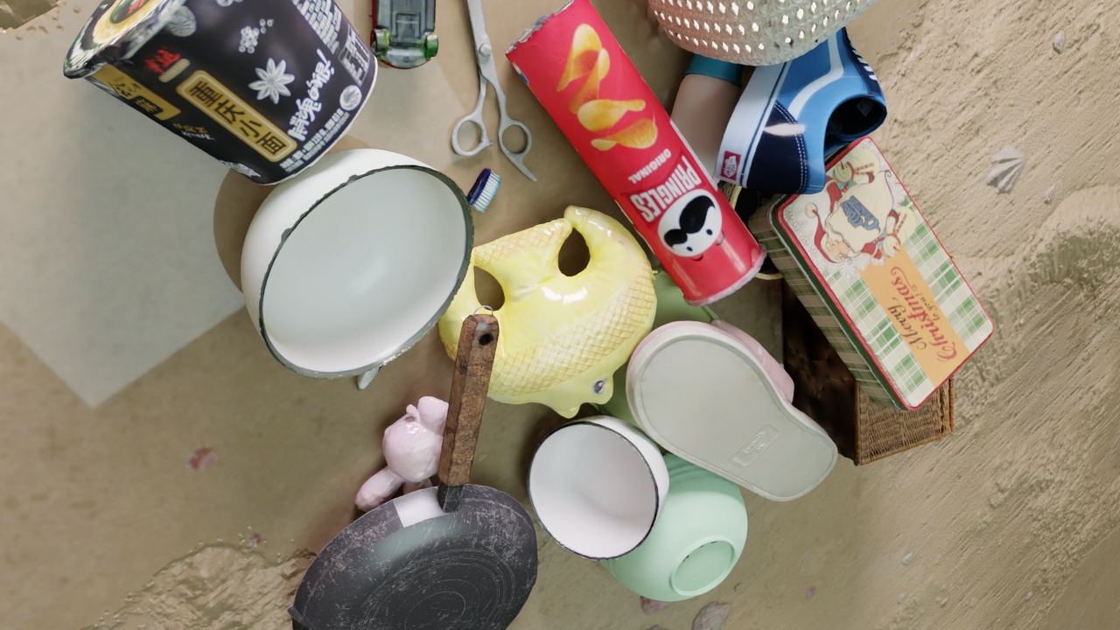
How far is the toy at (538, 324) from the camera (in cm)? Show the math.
Edges: (438, 321), (654, 321)
Actual size across the view ≈ 16.3 cm
Size in pixels = 654 − 438 = 216 px
Focal length ≈ 800 px
Distance from the camera = focal length × actual size ÷ size in pixels = 800 × 16.3 ÷ 216 = 60.4 cm
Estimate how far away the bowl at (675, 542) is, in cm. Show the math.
Edges: (719, 476), (645, 598)
Actual size across the view ≈ 13.0 cm
Size in pixels = √((719 − 645)² + (598 − 476)²) = 143 px
Distance from the camera = focal length × actual size ÷ size in pixels = 800 × 13.0 ÷ 143 = 72.7 cm
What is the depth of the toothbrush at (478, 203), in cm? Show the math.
Edges: (494, 173), (364, 388)
Actual size across the view ≈ 18.4 cm
Size in pixels = √((494 − 364)² + (388 − 173)²) = 251 px
Distance from the camera = focal length × actual size ÷ size in pixels = 800 × 18.4 ÷ 251 = 58.6 cm
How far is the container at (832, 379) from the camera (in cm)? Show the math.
Edges: (782, 331), (953, 430)
Actual size across the view ≈ 18.9 cm
Size in pixels = √((953 − 782)² + (430 − 331)²) = 198 px
Distance from the camera = focal length × actual size ÷ size in pixels = 800 × 18.9 ÷ 198 = 76.4 cm
